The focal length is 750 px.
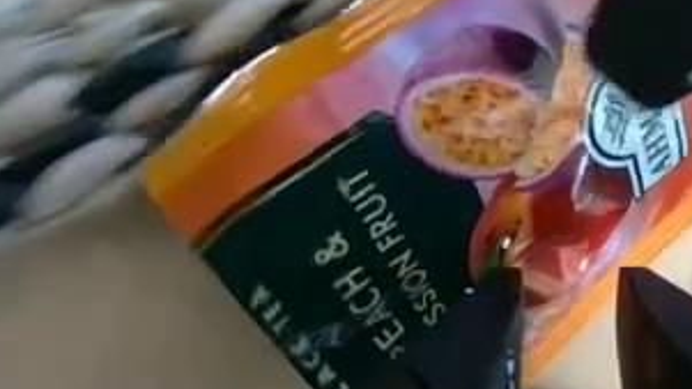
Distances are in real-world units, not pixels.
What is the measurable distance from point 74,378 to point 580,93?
0.219 ft

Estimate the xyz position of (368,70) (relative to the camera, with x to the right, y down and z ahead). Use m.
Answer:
(0.003, -0.014, 0.084)

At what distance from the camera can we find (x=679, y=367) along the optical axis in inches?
2.84

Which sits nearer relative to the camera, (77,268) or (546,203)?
(77,268)

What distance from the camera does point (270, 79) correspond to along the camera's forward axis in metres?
0.081

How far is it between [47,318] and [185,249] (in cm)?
1.4

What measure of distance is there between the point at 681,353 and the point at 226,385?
0.049m

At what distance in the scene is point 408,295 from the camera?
0.304 ft

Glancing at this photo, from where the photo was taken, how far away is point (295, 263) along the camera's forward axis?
86mm

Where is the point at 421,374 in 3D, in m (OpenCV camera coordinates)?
(0.007, 0.017, 0.072)

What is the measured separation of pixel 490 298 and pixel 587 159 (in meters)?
0.025

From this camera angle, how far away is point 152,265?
81mm

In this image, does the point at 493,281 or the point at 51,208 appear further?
the point at 493,281

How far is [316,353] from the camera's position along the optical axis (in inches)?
3.52

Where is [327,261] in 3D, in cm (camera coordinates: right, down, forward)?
(-0.2, 0.8, 8.8)

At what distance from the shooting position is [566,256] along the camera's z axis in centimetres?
10.2

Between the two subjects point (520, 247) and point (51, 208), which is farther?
point (520, 247)

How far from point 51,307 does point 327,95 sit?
0.110 ft

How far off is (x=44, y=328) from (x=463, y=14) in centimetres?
5.4

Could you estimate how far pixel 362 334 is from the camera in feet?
0.300

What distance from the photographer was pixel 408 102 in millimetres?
87
